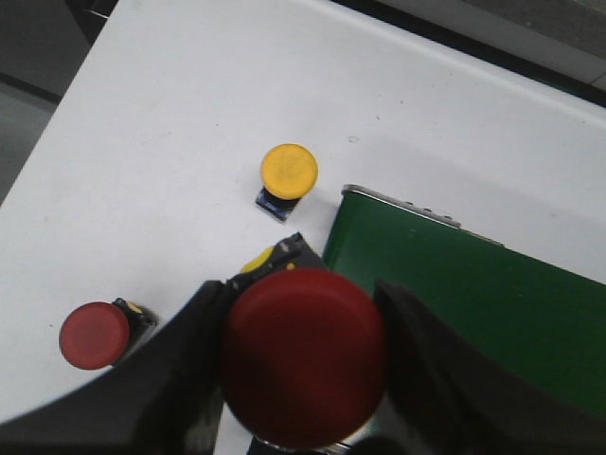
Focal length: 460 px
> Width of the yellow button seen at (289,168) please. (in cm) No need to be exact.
4
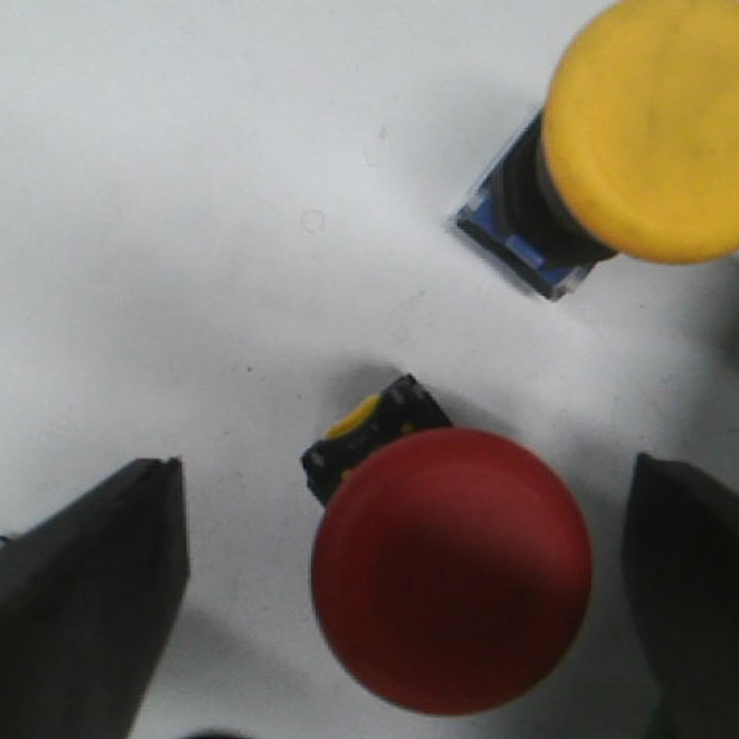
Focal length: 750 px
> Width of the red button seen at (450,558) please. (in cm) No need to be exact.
4
